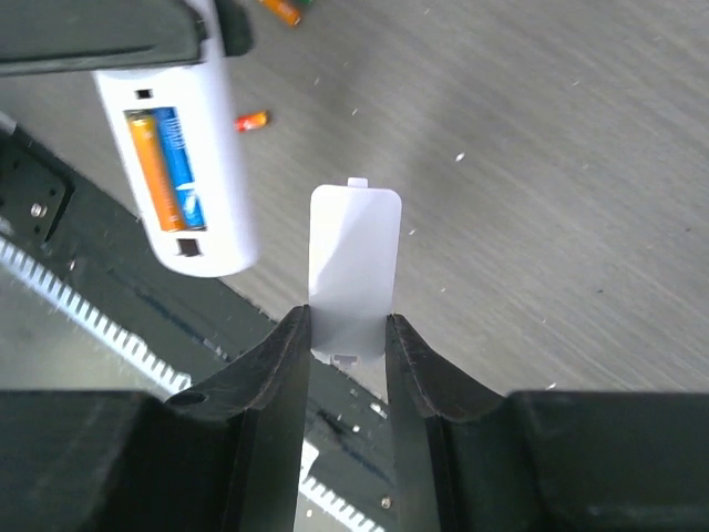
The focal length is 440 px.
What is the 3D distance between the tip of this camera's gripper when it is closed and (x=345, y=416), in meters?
0.247

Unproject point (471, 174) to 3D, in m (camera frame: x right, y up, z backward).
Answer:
(0.080, 0.063, -0.300)

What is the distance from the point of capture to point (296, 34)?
11.79 inches

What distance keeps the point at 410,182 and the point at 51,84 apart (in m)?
0.301

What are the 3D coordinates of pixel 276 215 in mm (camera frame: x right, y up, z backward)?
(-62, 39, -337)

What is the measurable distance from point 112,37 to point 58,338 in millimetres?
386

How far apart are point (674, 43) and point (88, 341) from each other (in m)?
0.510

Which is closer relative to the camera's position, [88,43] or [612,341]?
[88,43]

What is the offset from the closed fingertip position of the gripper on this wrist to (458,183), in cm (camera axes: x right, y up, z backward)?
(7.4, 7.5, -15.4)

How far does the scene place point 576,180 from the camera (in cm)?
28.7

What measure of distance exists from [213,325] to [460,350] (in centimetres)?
20.8

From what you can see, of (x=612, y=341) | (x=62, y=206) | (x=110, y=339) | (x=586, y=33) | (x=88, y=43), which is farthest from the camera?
(x=110, y=339)

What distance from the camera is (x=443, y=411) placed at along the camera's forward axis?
0.217ft

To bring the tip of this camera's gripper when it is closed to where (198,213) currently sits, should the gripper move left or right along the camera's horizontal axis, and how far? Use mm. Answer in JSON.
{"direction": "left", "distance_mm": 55}

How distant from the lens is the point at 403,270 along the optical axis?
32.8cm

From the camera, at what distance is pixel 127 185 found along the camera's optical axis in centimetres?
35.7

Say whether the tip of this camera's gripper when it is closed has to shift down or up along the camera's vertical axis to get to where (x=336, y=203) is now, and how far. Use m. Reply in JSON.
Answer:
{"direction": "up", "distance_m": 0.036}

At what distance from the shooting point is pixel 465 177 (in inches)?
11.86

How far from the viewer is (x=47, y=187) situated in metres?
0.365

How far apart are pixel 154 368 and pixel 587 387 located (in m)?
0.366

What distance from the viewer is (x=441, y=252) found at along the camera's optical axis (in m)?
0.318

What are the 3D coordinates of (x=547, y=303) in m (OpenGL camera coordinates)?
(0.138, -0.027, -0.312)

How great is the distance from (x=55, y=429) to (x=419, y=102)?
0.297 m

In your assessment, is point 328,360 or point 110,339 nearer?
point 328,360

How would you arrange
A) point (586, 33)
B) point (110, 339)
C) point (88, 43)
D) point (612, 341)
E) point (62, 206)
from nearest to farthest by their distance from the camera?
point (88, 43) < point (586, 33) < point (612, 341) < point (62, 206) < point (110, 339)

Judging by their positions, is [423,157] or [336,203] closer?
[336,203]

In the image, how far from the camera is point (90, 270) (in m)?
0.384
